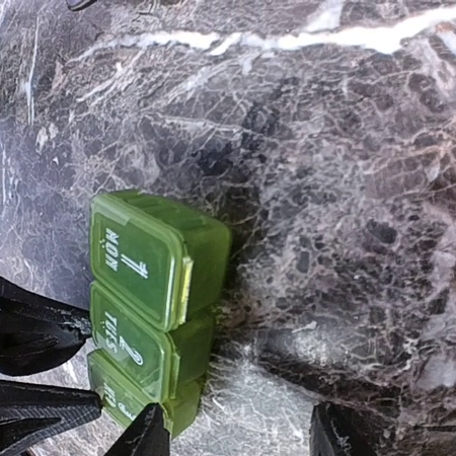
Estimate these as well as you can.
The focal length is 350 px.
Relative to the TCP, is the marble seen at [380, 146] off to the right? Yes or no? yes
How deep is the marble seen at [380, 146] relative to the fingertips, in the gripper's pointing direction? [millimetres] About 16 mm, forward only.
